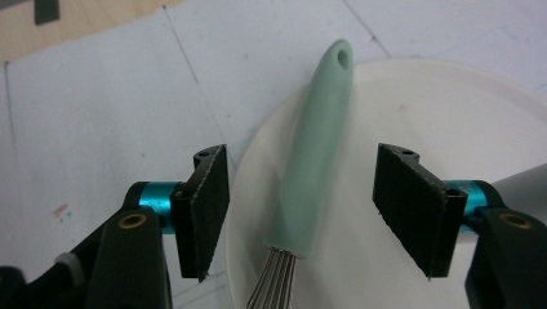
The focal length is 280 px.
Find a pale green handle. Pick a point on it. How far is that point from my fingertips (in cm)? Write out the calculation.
Where the fingertips would meet: at (295, 170), depth ≈ 11.2 cm
Pale green handle: at (289, 236), depth ≈ 12.5 cm
Ahead = object depth - fingertip depth = 12.5 - 11.2 = 1.3 cm
Right of the fingertips ≈ -0.2 cm
Down from the fingertips ≈ 3.0 cm
Straight-line distance = √(ahead² + right² + down²) = √(1.3² + (-0.2)² + 3.0²) = 3.3 cm
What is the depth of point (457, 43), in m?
0.20
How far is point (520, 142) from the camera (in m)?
0.15
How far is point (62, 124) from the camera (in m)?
0.18
